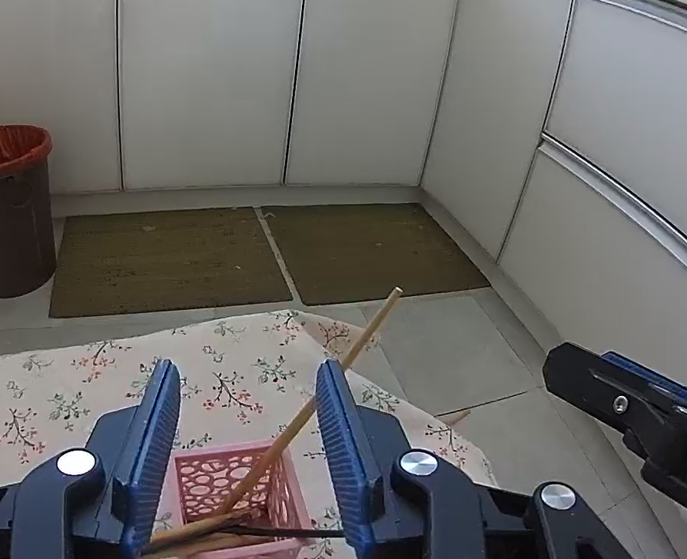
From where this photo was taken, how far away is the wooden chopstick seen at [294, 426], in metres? 0.282 m
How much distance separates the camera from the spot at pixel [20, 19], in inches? 27.6 in
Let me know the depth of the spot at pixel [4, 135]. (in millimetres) 778 mm
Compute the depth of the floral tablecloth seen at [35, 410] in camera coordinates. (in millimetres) 356 mm
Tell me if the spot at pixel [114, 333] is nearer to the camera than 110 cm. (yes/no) Yes
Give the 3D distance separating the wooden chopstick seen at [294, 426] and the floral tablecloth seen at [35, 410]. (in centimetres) 26.1 cm
